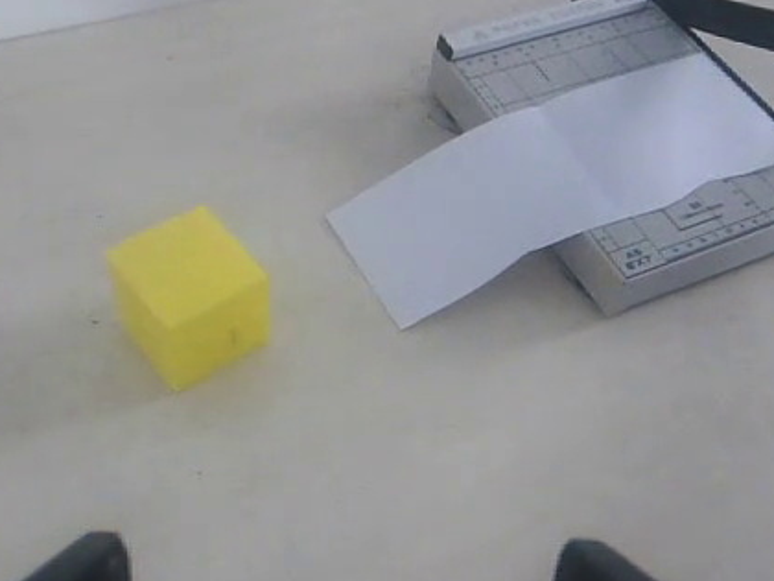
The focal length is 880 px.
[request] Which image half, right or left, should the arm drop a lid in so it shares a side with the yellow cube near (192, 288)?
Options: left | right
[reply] left
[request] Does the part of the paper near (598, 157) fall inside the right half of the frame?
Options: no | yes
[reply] yes
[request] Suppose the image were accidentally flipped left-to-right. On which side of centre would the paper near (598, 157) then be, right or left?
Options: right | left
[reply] left
